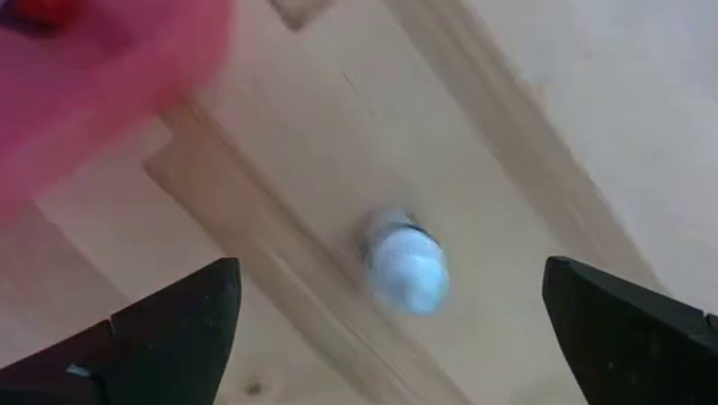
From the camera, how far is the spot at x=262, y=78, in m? 0.133m or so.
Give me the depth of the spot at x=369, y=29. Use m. I'd say 0.135m.
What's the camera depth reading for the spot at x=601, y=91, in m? I'd say 0.143m.
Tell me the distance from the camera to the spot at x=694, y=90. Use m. Somewhere near 0.145m.
